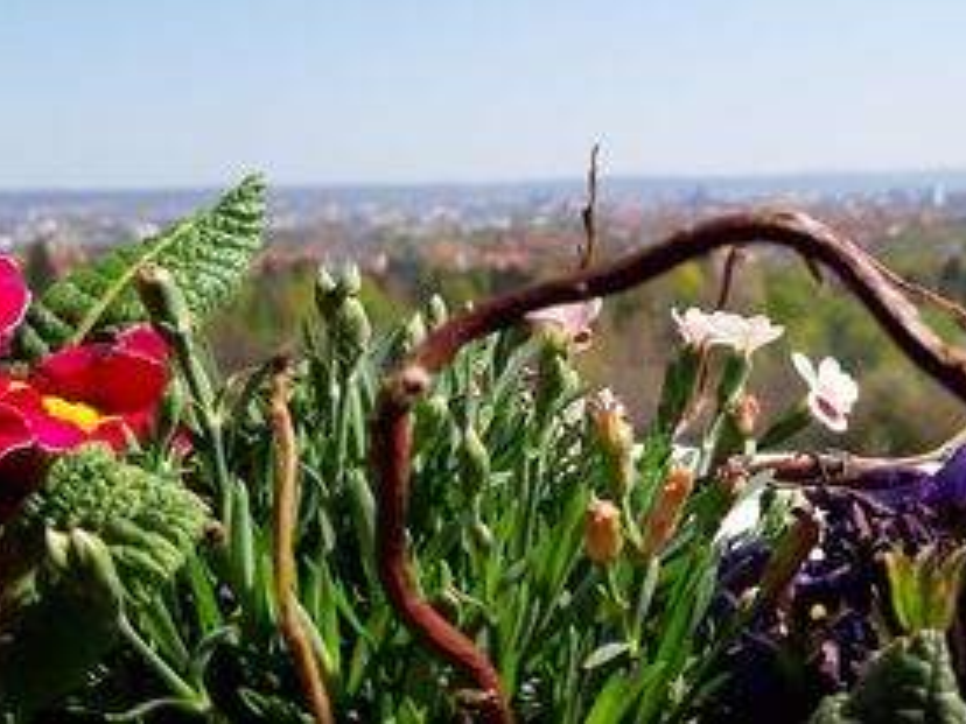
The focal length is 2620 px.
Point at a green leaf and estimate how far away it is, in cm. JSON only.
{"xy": [173, 250], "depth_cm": 54.4}
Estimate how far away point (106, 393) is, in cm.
50.7
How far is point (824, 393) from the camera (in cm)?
52.8
